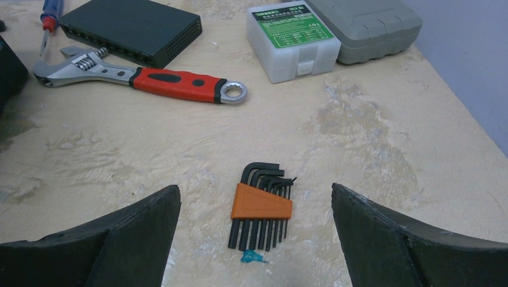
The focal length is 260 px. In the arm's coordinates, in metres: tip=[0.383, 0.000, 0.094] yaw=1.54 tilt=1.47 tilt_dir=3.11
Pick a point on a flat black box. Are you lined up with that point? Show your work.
Flat black box: at (132, 27)
Going straight down, the gripper lands at: (256, 237)
Gap right in the picture ~ -0.159 m
Gap up in the picture ~ 0.253 m
Picture right, in the arm's axes = (cos(yaw), sin(yaw)) = (cos(1.54), sin(1.54)) = (0.031, 1.000)
Picture up, in the arm's axes = (-sin(yaw), cos(yaw)) = (-1.000, 0.031)
Move = gap right * picture right + gap up * picture up = -0.159 * (0.031, 1.000) + 0.253 * (-1.000, 0.031) = (-0.258, -0.151) m
Goal = tip + move = (0.383, 0.000) + (-0.258, -0.151) = (0.125, -0.151) m
Distance to move = sqrt((-0.258)**2 + (-0.151)**2) = 0.299 m
Lined up (within 0.02 m)? 0.299 >= 0.02, so no
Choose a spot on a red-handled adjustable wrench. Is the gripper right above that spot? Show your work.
Red-handled adjustable wrench: at (144, 76)
Going straight down, the gripper lands at: (256, 237)
Gap right in the picture ~ -0.128 m
Gap up in the picture ~ 0.175 m
Picture right, in the arm's axes = (cos(yaw), sin(yaw)) = (cos(1.54), sin(1.54)) = (0.031, 1.000)
Picture up, in the arm's axes = (-sin(yaw), cos(yaw)) = (-1.000, 0.031)
Move = gap right * picture right + gap up * picture up = -0.128 * (0.031, 1.000) + 0.175 * (-1.000, 0.031) = (-0.179, -0.123) m
Goal = tip + move = (0.383, 0.000) + (-0.179, -0.123) = (0.204, -0.123) m
Distance to move = sqrt((-0.179)**2 + (-0.123)**2) = 0.217 m
Lined up (within 0.02 m)? 0.217 >= 0.02, so no
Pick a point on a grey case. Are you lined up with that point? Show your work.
Grey case: at (365, 27)
Going straight down, the gripper lands at: (256, 237)
Gap right in the picture ~ 0.132 m
Gap up in the picture ~ 0.235 m
Picture right, in the arm's axes = (cos(yaw), sin(yaw)) = (cos(1.54), sin(1.54)) = (0.031, 1.000)
Picture up, in the arm's axes = (-sin(yaw), cos(yaw)) = (-1.000, 0.031)
Move = gap right * picture right + gap up * picture up = 0.132 * (0.031, 1.000) + 0.235 * (-1.000, 0.031) = (-0.231, 0.139) m
Goal = tip + move = (0.383, 0.000) + (-0.231, 0.139) = (0.152, 0.139) m
Distance to move = sqrt((-0.231)**2 + 0.139**2) = 0.270 m
Lined up (within 0.02 m)? 0.270 >= 0.02, so no
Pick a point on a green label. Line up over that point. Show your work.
Green label: at (293, 42)
Going straight down, the gripper lands at: (256, 237)
Gap right in the picture ~ 0.043 m
Gap up in the picture ~ 0.205 m
Picture right, in the arm's axes = (cos(yaw), sin(yaw)) = (cos(1.54), sin(1.54)) = (0.031, 1.000)
Picture up, in the arm's axes = (-sin(yaw), cos(yaw)) = (-1.000, 0.031)
Move = gap right * picture right + gap up * picture up = 0.043 * (0.031, 1.000) + 0.205 * (-1.000, 0.031) = (-0.204, 0.049) m
Goal = tip + move = (0.383, 0.000) + (-0.204, 0.049) = (0.179, 0.049) m
Distance to move = sqrt((-0.204)**2 + 0.049**2) = 0.210 m
Lined up before the move (within 0.02 m)? 0.210 >= 0.02, so no
